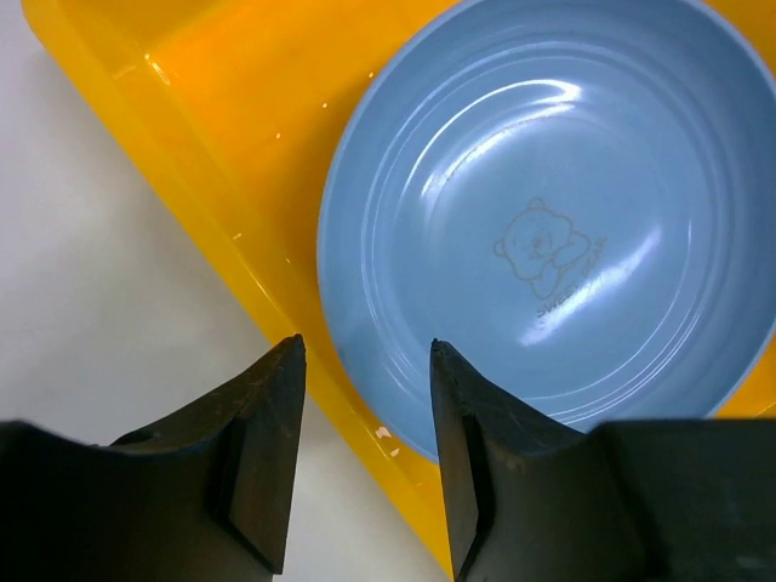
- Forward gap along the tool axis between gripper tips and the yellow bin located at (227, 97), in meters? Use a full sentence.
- Ignoring sideways offset, the yellow bin located at (227, 97) is ahead of the fingertips along the gripper's axis by 0.123 m.
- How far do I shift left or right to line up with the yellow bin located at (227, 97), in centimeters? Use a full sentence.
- The left-right offset of the yellow bin located at (227, 97) with respect to the end effector is 6.7 cm left.
